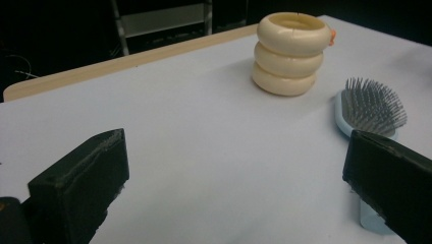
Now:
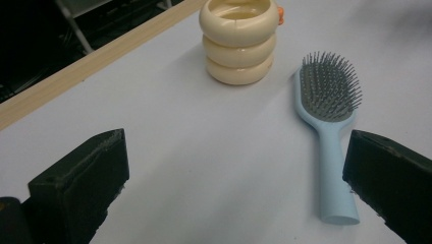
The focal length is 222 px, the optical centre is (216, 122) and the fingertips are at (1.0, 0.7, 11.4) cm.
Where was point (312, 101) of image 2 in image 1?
[353, 116]
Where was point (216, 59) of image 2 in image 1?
[264, 66]
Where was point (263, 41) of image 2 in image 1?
[312, 55]
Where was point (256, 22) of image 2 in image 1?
[310, 36]
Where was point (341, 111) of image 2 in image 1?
[383, 129]
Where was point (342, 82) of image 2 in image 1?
[385, 105]
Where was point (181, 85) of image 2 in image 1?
[225, 87]
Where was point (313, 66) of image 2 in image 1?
[356, 88]
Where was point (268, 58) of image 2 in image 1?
[312, 75]
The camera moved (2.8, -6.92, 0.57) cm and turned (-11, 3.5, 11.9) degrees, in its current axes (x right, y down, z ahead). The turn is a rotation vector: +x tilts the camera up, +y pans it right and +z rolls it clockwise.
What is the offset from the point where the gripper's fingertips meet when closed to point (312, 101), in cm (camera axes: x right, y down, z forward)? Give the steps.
Same point in image 1: (353, 116)
Lens distortion: small
Without the rotation = (353, 116) rotated by (11, -3.5, -11.9) degrees = (331, 47)
Parallax in y = 47 - 101 = -54 px
Pixels from centre = 47 - 122 = -75 px
Depth = (focal length * move down - pixels from centre * move ahead) / parallax = (222 * (-6.92) - (-75) * 0.57) / (-54) = (-1536.24 - (-42.75)) / (-54) = -1493.49 / (-54) = 27.7 cm
Right of the camera = (x - centre x) * depth / focal length = (312 - 216) * 27.7 / 222 = 12.0 cm
Down from the camera = (y - centre y) * depth / focal length = (101 - 122) * 27.7 / 222 = -2.6 cm
From the fingertips = (right, down, depth) - fingertips = (12.0, -2.6, 27.7) - (1.0, 0.7, 11.4) = (11.0, -3.3, 16.3) cm
Between the fingers? no
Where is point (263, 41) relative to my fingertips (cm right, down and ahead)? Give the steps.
Same point in image 1: (312, 55)
Lens distortion: small
Without the rotation = (312, 55) rotated by (11, -3.5, -11.9) degrees = (283, -11)
Parallax in y = -11 - 41 = -52 px
Pixels from centre = -11 - 122 = -133 px
Depth = (focal length * move down - pixels from centre * move ahead) / parallax = (222 * (-6.92) - (-133) * 0.57) / (-52) = (-1536.24 - (-75.81)) / (-52) = -1460.43 / (-52) = 28.1 cm
Right of the camera = (x - centre x) * depth / focal length = (263 - 216) * 28.1 / 222 = 5.9 cm
Down from the camera = (y - centre y) * depth / focal length = (41 - 122) * 28.1 / 222 = -10.3 cm
From the fingertips = (right, down, depth) - fingertips = (5.9, -10.3, 28.1) - (1.0, 0.7, 11.4) = (4.9, -11.0, 16.7) cm
Between the fingers? no
